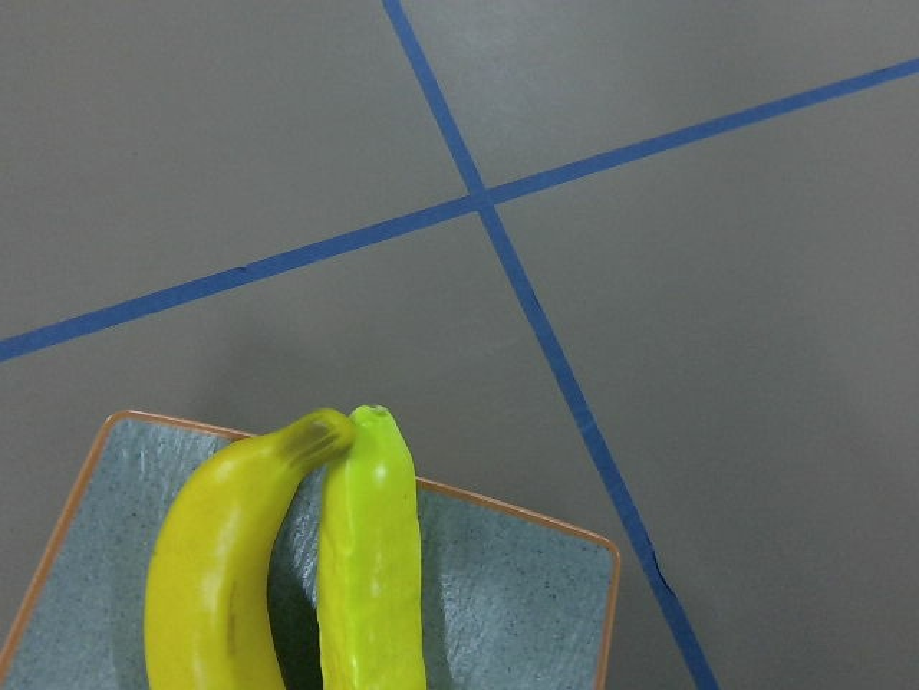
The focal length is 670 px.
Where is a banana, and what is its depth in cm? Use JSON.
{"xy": [368, 567], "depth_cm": 23.4}
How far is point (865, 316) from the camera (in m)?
0.393
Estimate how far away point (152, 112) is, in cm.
36.0
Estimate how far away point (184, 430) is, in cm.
25.7
